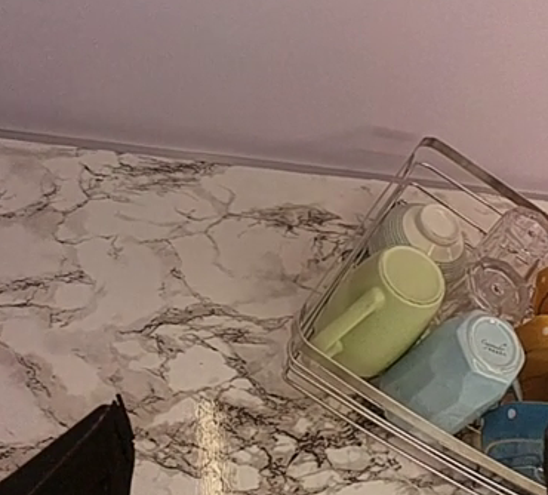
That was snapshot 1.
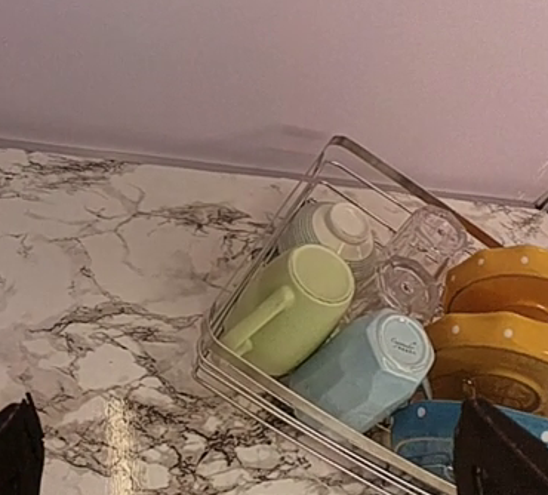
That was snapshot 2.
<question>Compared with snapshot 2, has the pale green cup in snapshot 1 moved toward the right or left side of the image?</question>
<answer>right</answer>
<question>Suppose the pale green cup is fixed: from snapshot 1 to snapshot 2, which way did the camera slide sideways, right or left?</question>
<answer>right</answer>
